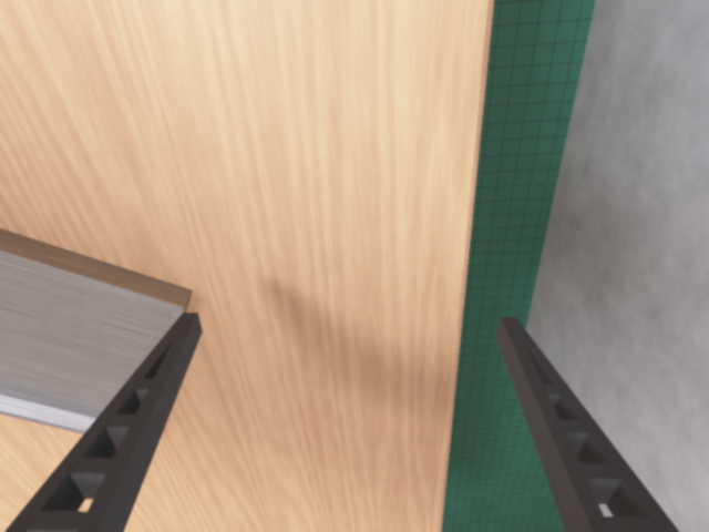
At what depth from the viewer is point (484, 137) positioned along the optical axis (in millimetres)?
852

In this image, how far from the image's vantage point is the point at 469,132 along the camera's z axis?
0.14 m

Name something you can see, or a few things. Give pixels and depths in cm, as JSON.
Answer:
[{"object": "tray", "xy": [73, 330], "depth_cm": 19.0}]

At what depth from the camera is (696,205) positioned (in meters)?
0.51

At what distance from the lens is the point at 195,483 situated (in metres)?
0.27

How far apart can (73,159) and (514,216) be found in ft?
3.00

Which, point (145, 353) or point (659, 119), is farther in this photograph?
point (659, 119)

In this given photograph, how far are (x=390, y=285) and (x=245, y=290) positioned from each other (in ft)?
0.19

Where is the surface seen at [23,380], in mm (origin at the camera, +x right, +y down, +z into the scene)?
(-156, 54, 209)

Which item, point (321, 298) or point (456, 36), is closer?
point (456, 36)

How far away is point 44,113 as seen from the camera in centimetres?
13.9

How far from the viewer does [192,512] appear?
0.29m

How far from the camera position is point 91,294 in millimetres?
178

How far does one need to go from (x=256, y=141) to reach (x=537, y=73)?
0.79 metres

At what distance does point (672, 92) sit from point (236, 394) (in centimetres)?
61.4

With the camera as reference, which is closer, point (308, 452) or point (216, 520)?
point (308, 452)

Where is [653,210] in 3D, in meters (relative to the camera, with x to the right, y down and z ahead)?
(0.395, -0.074, 0.589)

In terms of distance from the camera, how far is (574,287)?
0.84 metres
